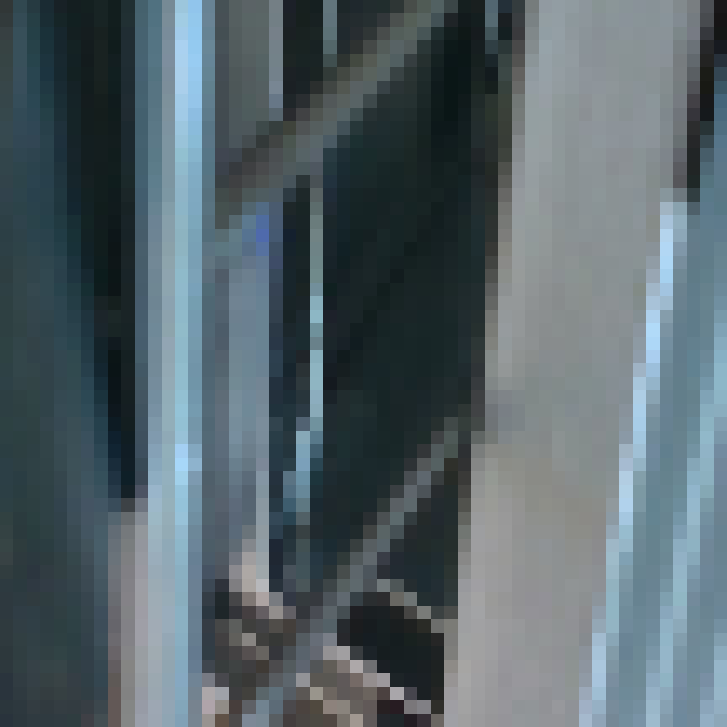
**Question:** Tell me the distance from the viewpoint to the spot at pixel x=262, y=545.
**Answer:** 25.7 cm

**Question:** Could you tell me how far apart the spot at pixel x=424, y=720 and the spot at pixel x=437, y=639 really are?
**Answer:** 0.9 cm

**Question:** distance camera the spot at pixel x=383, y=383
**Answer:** 26.8 cm

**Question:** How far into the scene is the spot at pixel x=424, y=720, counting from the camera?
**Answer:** 23.9 cm

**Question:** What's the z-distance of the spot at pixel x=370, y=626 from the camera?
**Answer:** 23.9 cm

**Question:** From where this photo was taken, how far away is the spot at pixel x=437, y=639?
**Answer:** 23.9 cm

